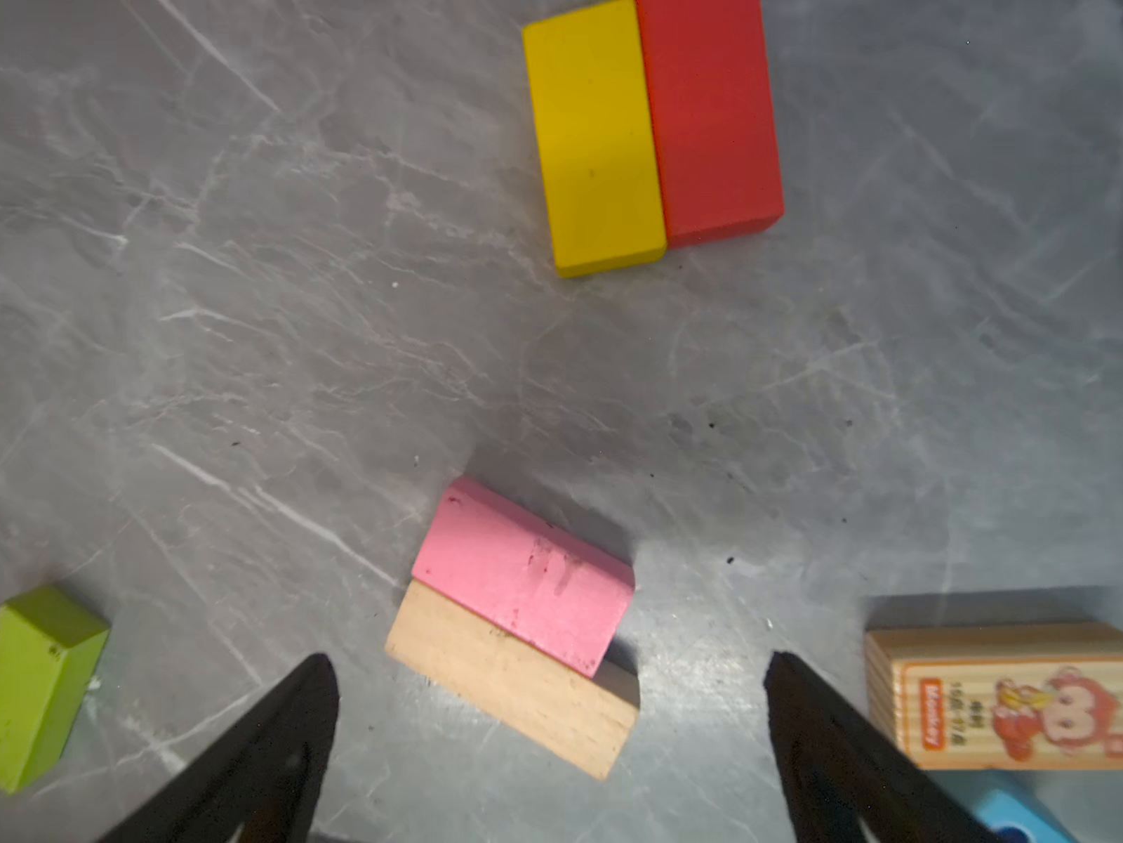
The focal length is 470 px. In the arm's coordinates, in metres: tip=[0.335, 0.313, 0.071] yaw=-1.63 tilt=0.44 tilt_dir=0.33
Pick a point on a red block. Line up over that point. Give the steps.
Red block: pixel (713, 118)
Where the gripper would land: (571, 588)
Gap right in the image ~ 0.036 m
Gap up in the image ~ 0.116 m
Image right, in the arm's axes = (cos(yaw), sin(yaw)) = (cos(-1.63), sin(-1.63)) = (-0.059, -0.998)
Image up, in the arm's axes = (-sin(yaw), cos(yaw)) = (0.998, -0.059)
Move = gap right * image right + gap up * image up = 0.036 * (-0.059, -0.998) + 0.116 * (0.998, -0.059) = (0.114, -0.043) m
New position = tip + move = (0.335, 0.313) + (0.114, -0.043) = (0.449, 0.270) m
Distance to move = sqrt(0.114**2 + (-0.043)**2) = 0.122 m
Lined up already (within 0.02 m)? 0.122 >= 0.02, so no
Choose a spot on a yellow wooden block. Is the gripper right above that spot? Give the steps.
Yellow wooden block: pixel (577, 712)
Where the gripper would land: (571, 588)
Gap right in the image ~ 0.001 m
Gap up in the image ~ -0.035 m
Image right, in the arm's axes = (cos(yaw), sin(yaw)) = (cos(-1.63), sin(-1.63)) = (-0.059, -0.998)
Image up, in the arm's axes = (-sin(yaw), cos(yaw)) = (0.998, -0.059)
Move = gap right * image right + gap up * image up = 0.001 * (-0.059, -0.998) + (-0.035) * (0.998, -0.059) = (-0.035, 0.001) m
New position = tip + move = (0.335, 0.313) + (-0.035, 0.001) = (0.300, 0.314) m
Distance to move = sqrt((-0.035)**2 + 0.001**2) = 0.035 m
Lined up (within 0.02 m)? 0.035 >= 0.02, so no
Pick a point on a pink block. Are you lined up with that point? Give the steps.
Pink block: pixel (497, 560)
Where the gripper would land: (571, 588)
Gap right in the image ~ -0.021 m
Gap up in the image ~ 0.007 m
Image right, in the arm's axes = (cos(yaw), sin(yaw)) = (cos(-1.63), sin(-1.63)) = (-0.059, -0.998)
Image up, in the arm's axes = (-sin(yaw), cos(yaw)) = (0.998, -0.059)
Move = gap right * image right + gap up * image up = -0.021 * (-0.059, -0.998) + 0.007 * (0.998, -0.059) = (0.008, 0.021) m
New position = tip + move = (0.335, 0.313) + (0.008, 0.021) = (0.343, 0.334) m
Distance to move = sqrt(0.008**2 + 0.021**2) = 0.022 m
Lined up (within 0.02 m)? 0.022 >= 0.02, so no
